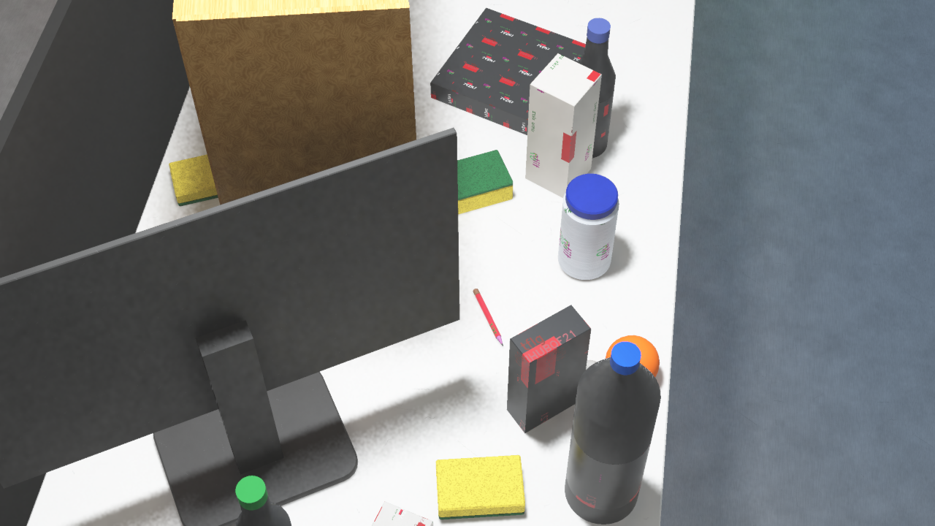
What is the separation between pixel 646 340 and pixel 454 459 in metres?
0.284

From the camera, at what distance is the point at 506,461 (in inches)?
60.89

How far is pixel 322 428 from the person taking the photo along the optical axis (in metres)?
1.593

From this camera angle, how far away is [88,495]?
155.3cm

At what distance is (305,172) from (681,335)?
4.304 ft

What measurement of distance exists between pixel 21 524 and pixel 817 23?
6.921 feet

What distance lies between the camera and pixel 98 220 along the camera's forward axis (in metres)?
2.031

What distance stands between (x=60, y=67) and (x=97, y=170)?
8.74 inches

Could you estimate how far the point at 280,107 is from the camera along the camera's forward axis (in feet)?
4.354

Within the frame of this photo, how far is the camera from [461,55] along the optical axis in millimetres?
1929

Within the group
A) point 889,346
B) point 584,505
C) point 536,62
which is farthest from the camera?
point 889,346

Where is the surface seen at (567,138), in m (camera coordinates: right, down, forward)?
(0.132, -0.164, 1.712)

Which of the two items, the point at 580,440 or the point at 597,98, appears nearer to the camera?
the point at 580,440

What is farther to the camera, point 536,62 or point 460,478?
point 536,62

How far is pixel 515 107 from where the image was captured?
6.128 feet

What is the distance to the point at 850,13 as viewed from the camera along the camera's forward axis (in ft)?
10.104

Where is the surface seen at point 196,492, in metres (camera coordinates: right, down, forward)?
(-0.323, 0.273, 1.544)
